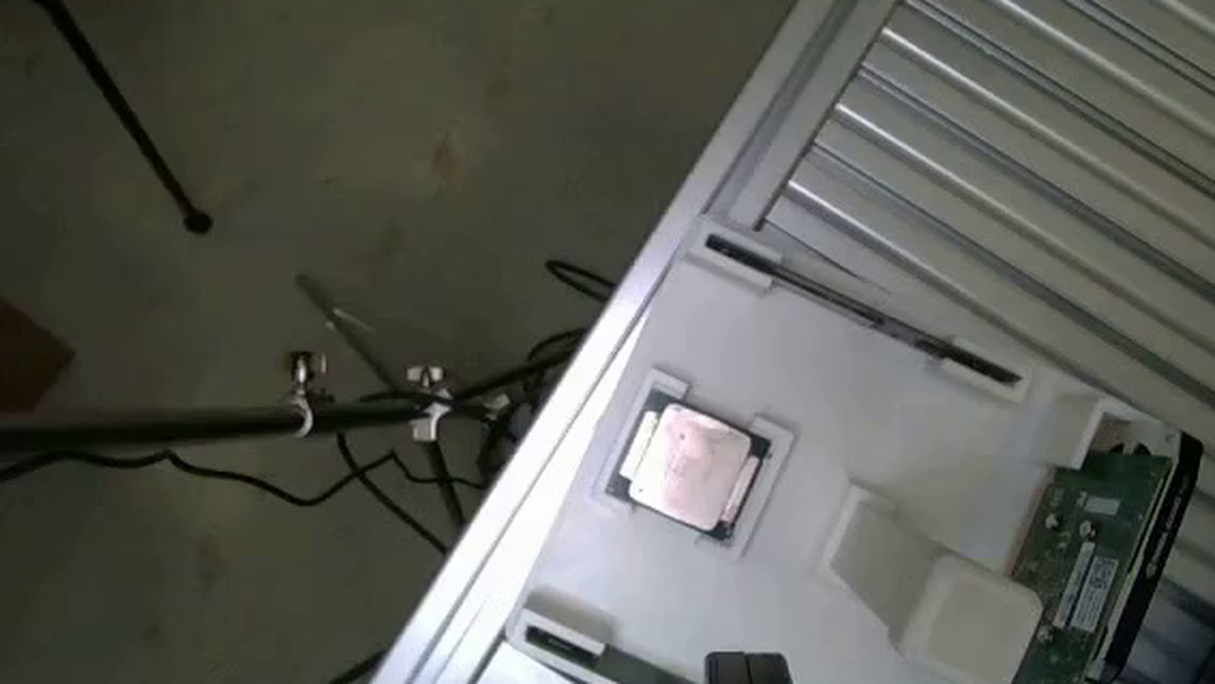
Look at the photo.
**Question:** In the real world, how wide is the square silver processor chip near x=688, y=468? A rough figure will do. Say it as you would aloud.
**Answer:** Five centimetres

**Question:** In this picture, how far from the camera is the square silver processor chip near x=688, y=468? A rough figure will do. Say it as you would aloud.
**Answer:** Thirty-three centimetres

